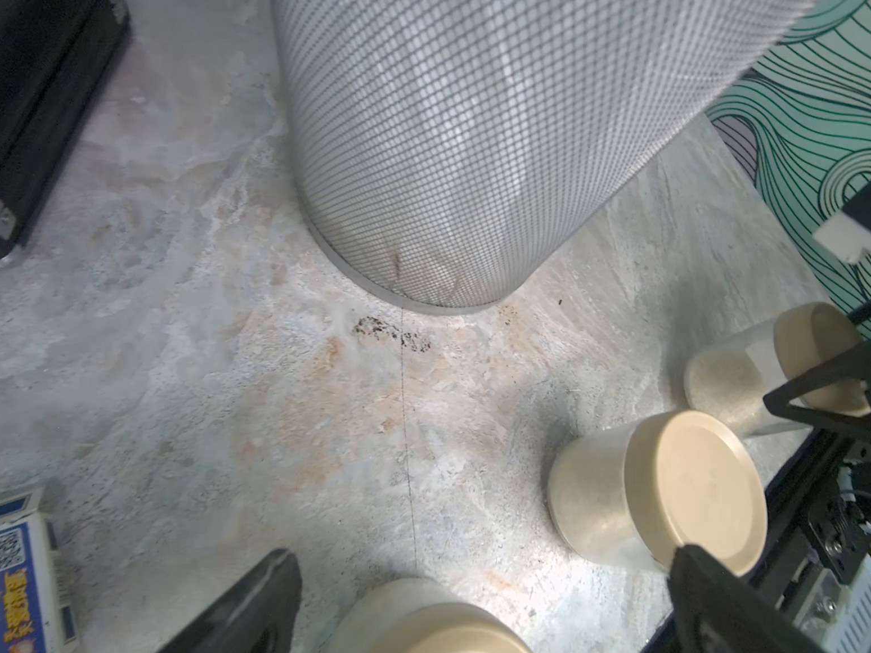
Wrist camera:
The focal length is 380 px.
Question: The lid at (692, 483), left or right of the fingertips, and how much?
(1) left 4.4 inches
(2) right 4.4 inches
Answer: 2

Question: Please give the horizontal and the vertical move that line up the jaws with the black case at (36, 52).
(1) left 9.5 inches and down 5.0 inches
(2) right 9.5 inches and down 5.0 inches
(3) right 9.5 inches and up 5.0 inches
(4) left 9.5 inches and up 5.0 inches
Answer: 4

Question: find the forward offset of the black case from the fingertips along the gripper's axis
(1) 7.3 inches
(2) 3.9 inches
(3) 2.1 inches
(4) 13.8 inches
Answer: 1

